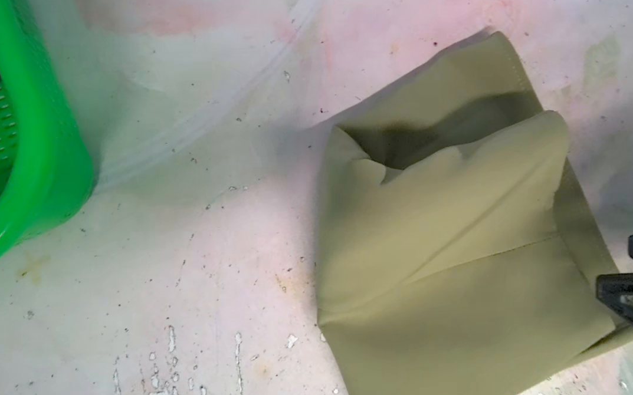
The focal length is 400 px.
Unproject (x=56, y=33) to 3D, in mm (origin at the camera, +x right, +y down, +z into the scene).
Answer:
(-181, -111, 326)

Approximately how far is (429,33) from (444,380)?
0.242m

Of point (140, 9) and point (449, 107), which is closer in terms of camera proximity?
point (449, 107)

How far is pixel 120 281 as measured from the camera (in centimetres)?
30.5

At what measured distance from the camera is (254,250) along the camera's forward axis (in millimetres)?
298

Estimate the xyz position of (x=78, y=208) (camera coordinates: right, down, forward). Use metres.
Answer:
(-0.155, 0.007, 0.302)

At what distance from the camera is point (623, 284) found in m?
0.194

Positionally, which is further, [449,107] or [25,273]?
[25,273]

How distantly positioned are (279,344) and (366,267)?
84mm

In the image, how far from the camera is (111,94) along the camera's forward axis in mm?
318

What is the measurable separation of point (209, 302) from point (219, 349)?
0.031 metres

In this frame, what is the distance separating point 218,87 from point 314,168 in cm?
9.1

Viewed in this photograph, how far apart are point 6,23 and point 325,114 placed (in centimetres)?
17.6

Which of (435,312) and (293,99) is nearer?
(435,312)

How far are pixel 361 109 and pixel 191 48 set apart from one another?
13.3 centimetres

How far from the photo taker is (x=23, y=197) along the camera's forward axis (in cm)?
22.0

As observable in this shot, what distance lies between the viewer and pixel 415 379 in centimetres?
26.5

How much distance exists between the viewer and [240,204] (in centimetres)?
30.2

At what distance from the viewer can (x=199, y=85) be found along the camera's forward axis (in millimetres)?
313

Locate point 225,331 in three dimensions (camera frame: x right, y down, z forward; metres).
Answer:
(-0.060, 0.088, 0.295)

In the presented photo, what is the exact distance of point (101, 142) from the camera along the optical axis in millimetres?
315
